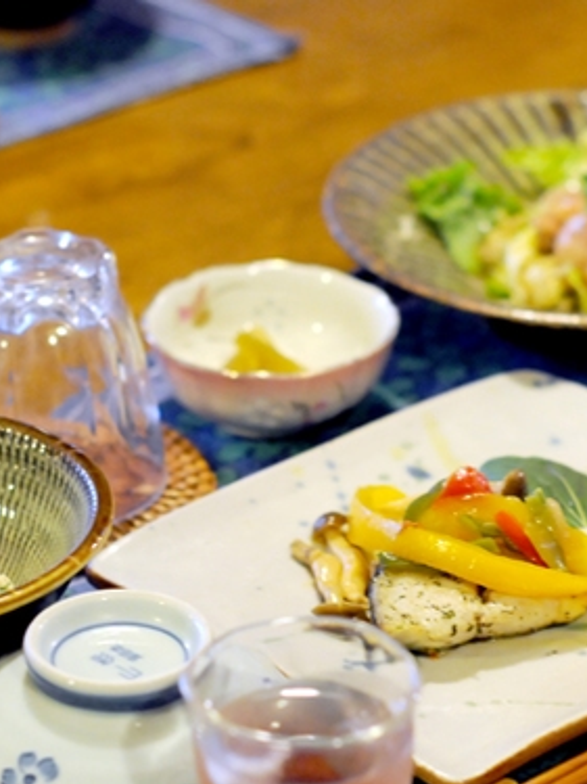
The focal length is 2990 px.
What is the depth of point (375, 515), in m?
1.005
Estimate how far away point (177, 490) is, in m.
1.088
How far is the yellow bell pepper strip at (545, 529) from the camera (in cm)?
98.9
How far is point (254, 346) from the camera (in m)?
1.156
